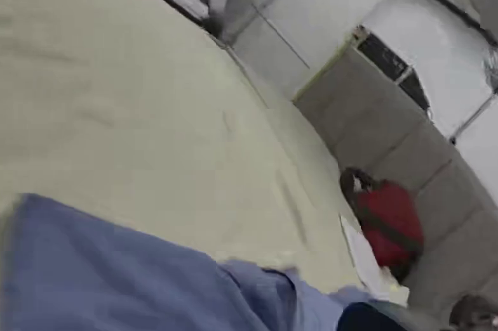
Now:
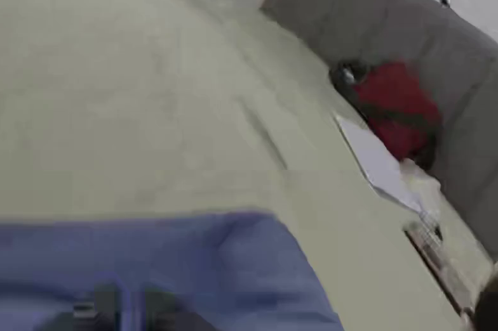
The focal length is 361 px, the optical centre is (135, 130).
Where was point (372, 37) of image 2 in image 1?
[384, 155]
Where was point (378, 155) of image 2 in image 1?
[367, 256]
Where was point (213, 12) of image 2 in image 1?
[259, 93]
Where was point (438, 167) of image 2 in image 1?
[409, 281]
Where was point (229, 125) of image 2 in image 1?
[272, 198]
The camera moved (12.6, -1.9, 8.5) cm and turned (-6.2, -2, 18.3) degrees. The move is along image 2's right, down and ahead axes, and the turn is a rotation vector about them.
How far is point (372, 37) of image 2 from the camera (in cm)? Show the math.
Match in image 1: (384, 155)
Lens distortion: too large to triangulate
Estimated depth ≈ 83.2 cm
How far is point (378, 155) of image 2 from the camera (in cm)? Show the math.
Match in image 1: (367, 256)
Lens distortion: too large to triangulate
Estimated depth ≈ 59.2 cm
